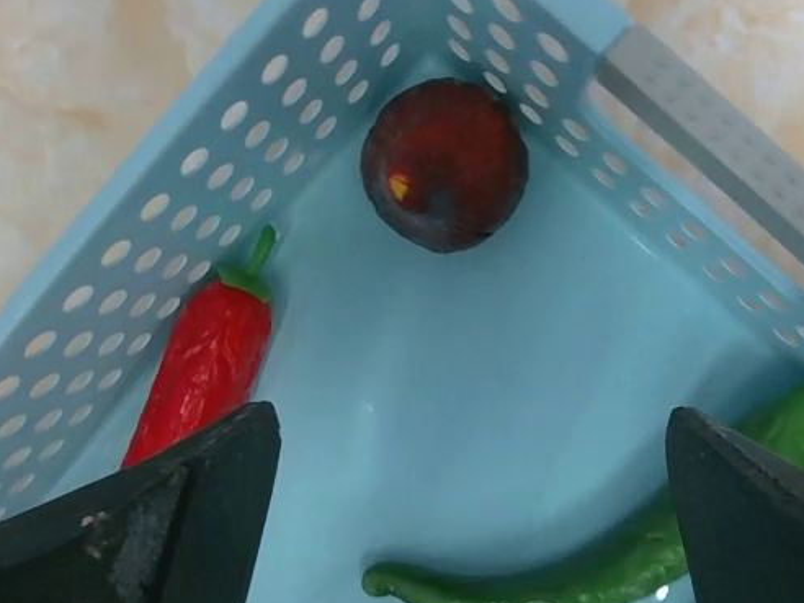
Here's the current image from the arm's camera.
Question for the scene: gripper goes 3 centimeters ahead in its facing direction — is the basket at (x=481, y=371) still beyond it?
yes
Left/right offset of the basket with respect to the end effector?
right by 0.5 centimeters
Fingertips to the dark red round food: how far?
8.4 centimeters
